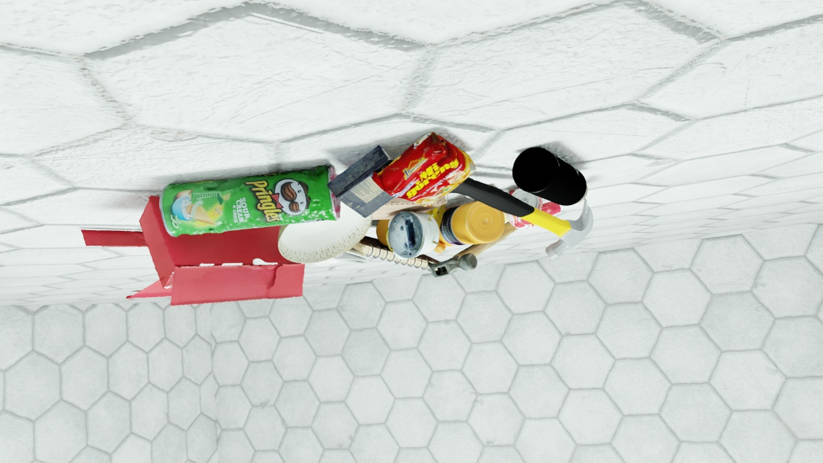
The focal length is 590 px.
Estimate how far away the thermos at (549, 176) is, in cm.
87.5
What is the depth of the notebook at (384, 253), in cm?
123.9
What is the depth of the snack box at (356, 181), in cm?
76.7
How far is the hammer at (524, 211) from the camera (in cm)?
96.7
